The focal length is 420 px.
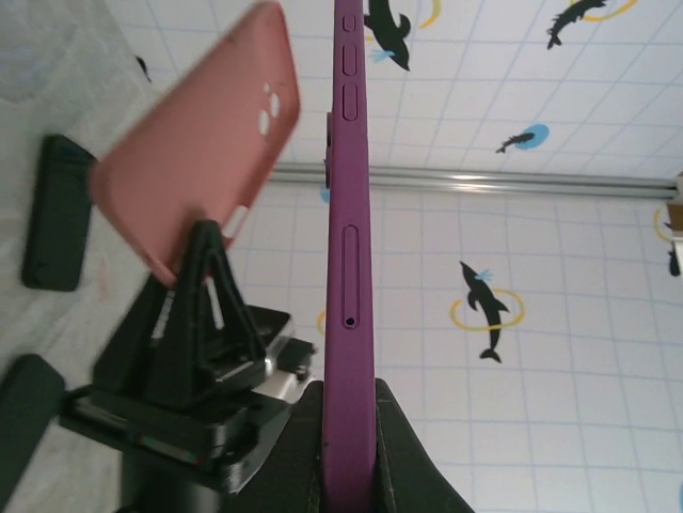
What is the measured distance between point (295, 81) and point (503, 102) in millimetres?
503

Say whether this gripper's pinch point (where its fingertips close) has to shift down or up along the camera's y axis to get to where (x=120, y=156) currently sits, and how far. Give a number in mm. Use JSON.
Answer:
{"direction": "up", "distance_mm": 69}

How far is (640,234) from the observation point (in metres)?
0.81

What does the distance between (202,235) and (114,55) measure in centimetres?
45.0

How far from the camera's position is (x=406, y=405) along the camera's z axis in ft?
2.30

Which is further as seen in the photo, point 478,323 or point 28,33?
point 478,323

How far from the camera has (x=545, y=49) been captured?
0.55 metres

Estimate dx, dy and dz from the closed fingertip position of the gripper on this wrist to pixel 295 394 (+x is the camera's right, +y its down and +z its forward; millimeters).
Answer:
(-30, 54, 171)

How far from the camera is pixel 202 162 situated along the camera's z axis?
7.33 inches

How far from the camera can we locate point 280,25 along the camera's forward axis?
0.22 meters

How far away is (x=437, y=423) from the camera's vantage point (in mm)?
692

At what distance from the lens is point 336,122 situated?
9.4cm

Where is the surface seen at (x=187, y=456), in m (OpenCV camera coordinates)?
(-0.060, 0.078, 0.163)

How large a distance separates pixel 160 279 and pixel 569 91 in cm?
65.8

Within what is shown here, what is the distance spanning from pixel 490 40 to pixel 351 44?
0.53 metres

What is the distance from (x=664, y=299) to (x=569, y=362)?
0.23 metres

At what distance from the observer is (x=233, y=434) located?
0.554 ft

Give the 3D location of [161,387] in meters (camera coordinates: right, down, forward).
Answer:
(-0.072, 0.052, 0.167)

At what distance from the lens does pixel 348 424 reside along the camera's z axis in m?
0.07

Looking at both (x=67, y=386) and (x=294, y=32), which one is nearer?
(x=67, y=386)

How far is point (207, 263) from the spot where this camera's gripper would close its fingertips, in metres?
0.12

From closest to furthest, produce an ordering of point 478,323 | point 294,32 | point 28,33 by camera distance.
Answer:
point 28,33 → point 294,32 → point 478,323

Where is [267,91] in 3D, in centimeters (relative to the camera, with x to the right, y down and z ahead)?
(-4.0, -9.0, 22.6)

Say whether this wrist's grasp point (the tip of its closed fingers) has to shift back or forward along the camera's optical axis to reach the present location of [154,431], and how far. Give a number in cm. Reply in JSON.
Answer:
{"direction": "forward", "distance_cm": 7.2}

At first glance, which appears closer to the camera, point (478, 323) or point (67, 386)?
point (67, 386)

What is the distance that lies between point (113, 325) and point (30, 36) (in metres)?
0.33

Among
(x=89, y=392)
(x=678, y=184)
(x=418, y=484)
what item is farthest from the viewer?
(x=678, y=184)
